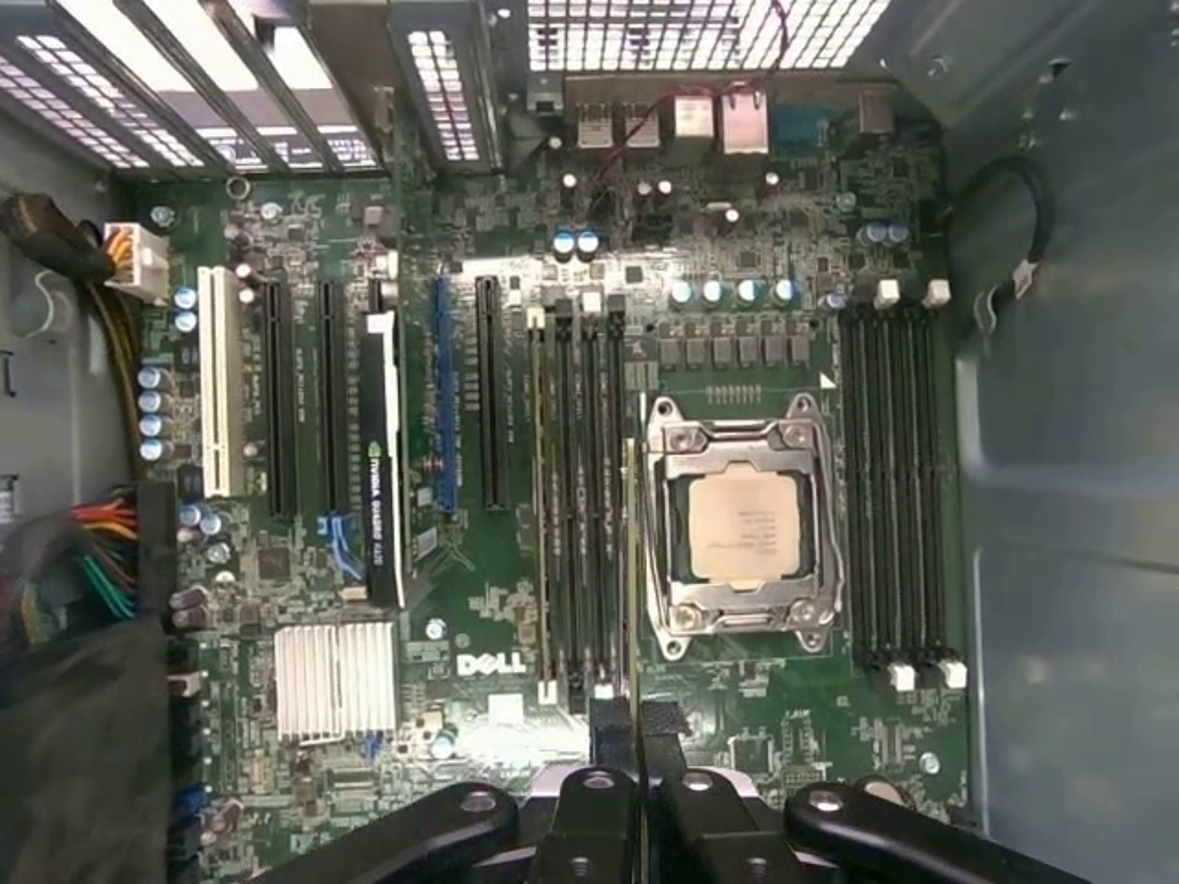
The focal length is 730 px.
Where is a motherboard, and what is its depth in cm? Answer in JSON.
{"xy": [571, 431], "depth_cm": 28.6}
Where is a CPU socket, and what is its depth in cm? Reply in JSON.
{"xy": [739, 501], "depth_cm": 28.3}
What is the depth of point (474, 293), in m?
0.287
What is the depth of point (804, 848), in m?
0.100
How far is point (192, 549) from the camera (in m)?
0.280
